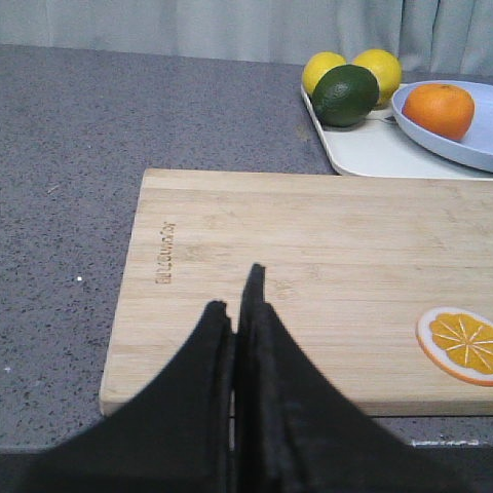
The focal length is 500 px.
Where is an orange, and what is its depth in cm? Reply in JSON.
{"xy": [441, 107], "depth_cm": 52.5}
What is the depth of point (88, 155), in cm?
49.7
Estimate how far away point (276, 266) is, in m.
0.35
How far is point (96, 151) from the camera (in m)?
0.50
